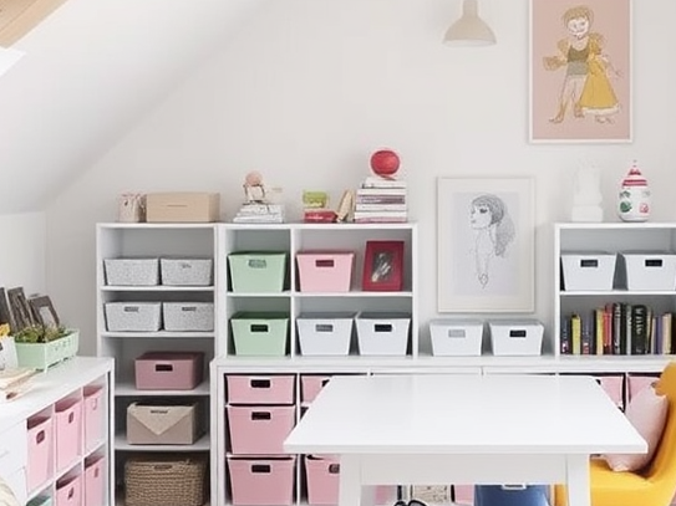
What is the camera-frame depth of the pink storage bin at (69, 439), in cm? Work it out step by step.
Edges: (67, 398), (66, 470)
Real size parallel to the image plane ≈ 25.4 cm
Apparent size = sqrt((67 - 66)^2 + (470 - 398)^2) = 72 px
Focal length ≈ 1390 px
Depth = focal length * real size / apparent size = 1390 * 25.4 / 72 = 490.4 cm
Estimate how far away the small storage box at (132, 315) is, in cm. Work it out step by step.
Edges: (104, 318), (161, 318)
Real size parallel to the image plane ≈ 26.8 cm
Apparent size = 161 - 104 = 57 px
Depth = focal length * real size / apparent size = 1390 * 26.8 / 57 = 653.5 cm
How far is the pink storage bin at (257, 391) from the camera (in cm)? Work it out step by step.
Edges: (226, 390), (296, 390)
Real size parallel to the image plane ≈ 31.9 cm
Apparent size = 296 - 226 = 70 px
Depth = focal length * real size / apparent size = 1390 * 31.9 / 70 = 633.4 cm
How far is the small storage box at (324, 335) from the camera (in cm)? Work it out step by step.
Edges: (296, 336), (352, 336)
Real size parallel to the image plane ≈ 25.9 cm
Apparent size = 352 - 296 = 56 px
Depth = focal length * real size / apparent size = 1390 * 25.9 / 56 = 642.9 cm
